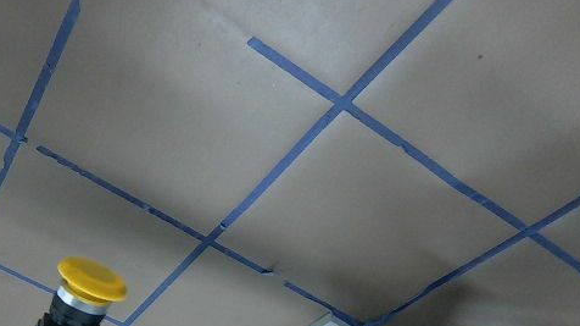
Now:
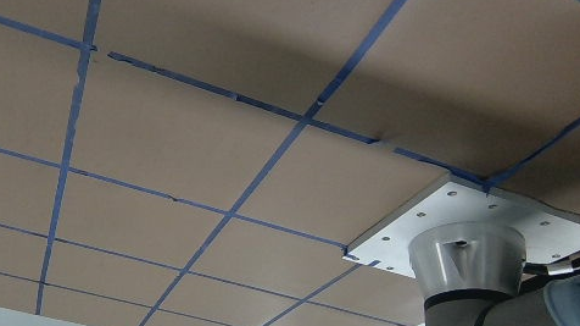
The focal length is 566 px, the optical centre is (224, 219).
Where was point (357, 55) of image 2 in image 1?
[259, 190]
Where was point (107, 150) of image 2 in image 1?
[15, 240]
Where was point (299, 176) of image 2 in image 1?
[195, 296]
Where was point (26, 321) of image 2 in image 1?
out of view
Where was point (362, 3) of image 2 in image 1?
[267, 145]
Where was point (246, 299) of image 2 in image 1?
out of view
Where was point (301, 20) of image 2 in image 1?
[214, 150]
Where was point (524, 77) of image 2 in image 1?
[396, 234]
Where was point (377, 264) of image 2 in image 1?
out of view
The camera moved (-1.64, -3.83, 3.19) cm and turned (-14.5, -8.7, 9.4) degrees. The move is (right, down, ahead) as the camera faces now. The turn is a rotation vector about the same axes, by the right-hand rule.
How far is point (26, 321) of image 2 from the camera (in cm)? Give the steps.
Match in image 1: out of view, so can't triangulate
Depth by eye ≈ 163.0 cm
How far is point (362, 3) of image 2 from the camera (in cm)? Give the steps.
Match in image 1: (267, 145)
Lens distortion: small
With the camera's turn undone = (267, 145) rotated by (14.5, 8.7, -9.4) degrees = (335, -27)
Shift in y = -27 − 3 = -30 px
Pixels from centre = -27 − 219 = -246 px
Depth = (focal length × move down − pixels from centre × move ahead) / shift = (566 × (-3.83) − (-246) × 3.19) / (-30) = (-2167.78 − (-784.74)) / (-30) = -1383.04 / (-30) = 46.1 cm
